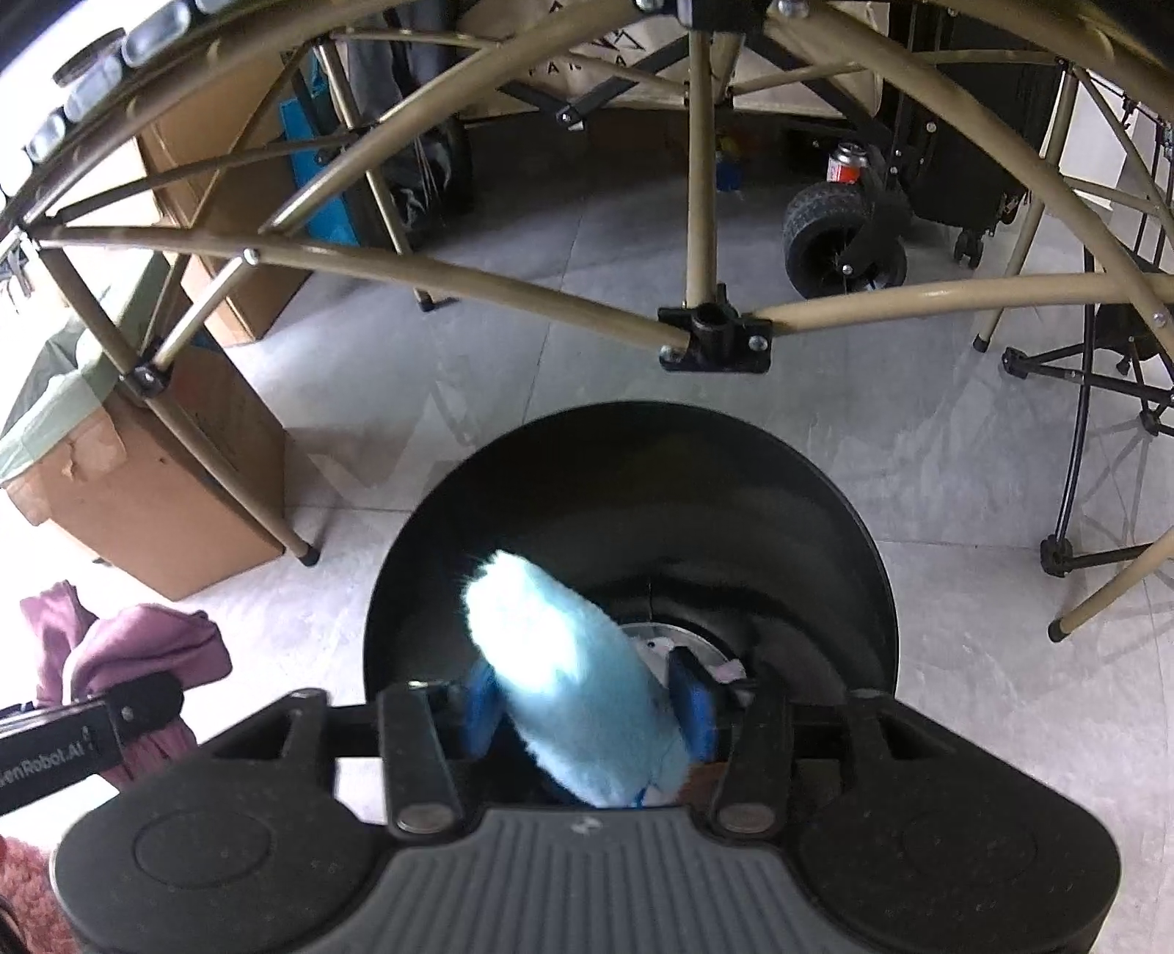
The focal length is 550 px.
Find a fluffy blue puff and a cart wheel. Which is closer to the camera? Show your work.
Fluffy blue puff: at (585, 704), depth ≈ 11.3 cm
Cart wheel: at (825, 216), depth ≈ 54.5 cm
Depths: 11.3 < 54.5
Closer: fluffy blue puff
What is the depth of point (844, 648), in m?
0.235
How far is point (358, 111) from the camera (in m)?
0.464
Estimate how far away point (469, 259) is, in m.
0.815
